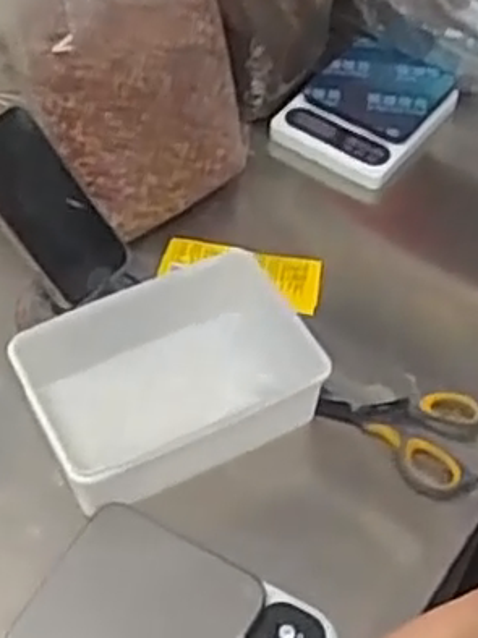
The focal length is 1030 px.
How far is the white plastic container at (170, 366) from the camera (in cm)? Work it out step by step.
Opposite edges: (44, 433), (302, 319)
True size ≈ 22.3 cm
Size in pixels = sqrt((302 - 44)^2 + (433 - 319)^2) = 282 px
Distance from the camera = focal length * true size / size in pixels = 1030 * 22.3 / 282 = 81.5 cm
